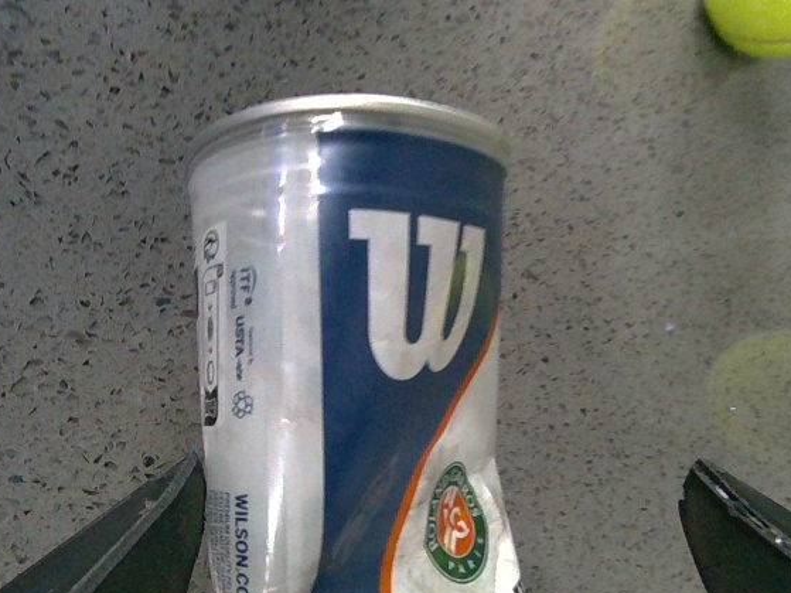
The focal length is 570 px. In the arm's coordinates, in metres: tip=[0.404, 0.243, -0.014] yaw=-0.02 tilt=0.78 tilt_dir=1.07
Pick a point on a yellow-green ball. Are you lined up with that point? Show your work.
Yellow-green ball: pixel (766, 29)
Going straight down, the gripper lands at: (432, 473)
Offset right in the image ~ 0.154 m
Offset up in the image ~ 0.158 m
Image right, in the arm's axes = (cos(yaw), sin(yaw)) = (cos(-0.02), sin(-0.02)) = (1.000, -0.020)
Image up, in the arm's axes = (-sin(yaw), cos(yaw)) = (0.020, 1.000)
Move = offset right * image right + offset up * image up = 0.154 * (1.000, -0.020) + 0.158 * (0.020, 1.000) = (0.157, 0.155) m
Target = tip + move = (0.404, 0.243) + (0.157, 0.155) = (0.561, 0.398) m
Distance to move = sqrt(0.157**2 + 0.155**2) = 0.221 m
Lined up (within 0.02 m)? 0.221 >= 0.02, so no
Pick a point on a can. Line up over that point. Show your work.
Can: pixel (348, 208)
Going straight down, the gripper lands at: (432, 473)
Offset right in the image ~ -0.023 m
Offset up in the image ~ 0.041 m
Image right, in the arm's axes = (cos(yaw), sin(yaw)) = (cos(-0.02), sin(-0.02)) = (1.000, -0.020)
Image up, in the arm's axes = (-sin(yaw), cos(yaw)) = (0.020, 1.000)
Move = offset right * image right + offset up * image up = -0.023 * (1.000, -0.020) + 0.041 * (0.020, 1.000) = (-0.022, 0.041) m
Target = tip + move = (0.404, 0.243) + (-0.022, 0.041) = (0.382, 0.284) m
Distance to move = sqrt((-0.022)**2 + 0.041**2) = 0.047 m
Lined up before moving (within 0.02 m)? 0.047 >= 0.02, so no
